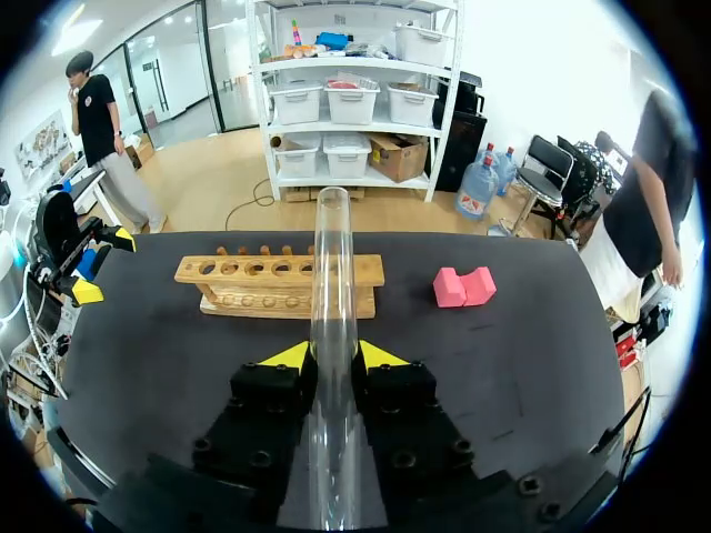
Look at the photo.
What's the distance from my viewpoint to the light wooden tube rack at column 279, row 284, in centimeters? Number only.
23.1

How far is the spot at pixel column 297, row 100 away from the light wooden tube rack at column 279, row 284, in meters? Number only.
1.267

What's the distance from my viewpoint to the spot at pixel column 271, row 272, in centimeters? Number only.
23.5

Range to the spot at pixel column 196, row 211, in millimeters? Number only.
1665

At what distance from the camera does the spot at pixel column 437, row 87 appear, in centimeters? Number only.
131.5

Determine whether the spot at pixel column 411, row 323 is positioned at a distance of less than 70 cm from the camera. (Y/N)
Y.

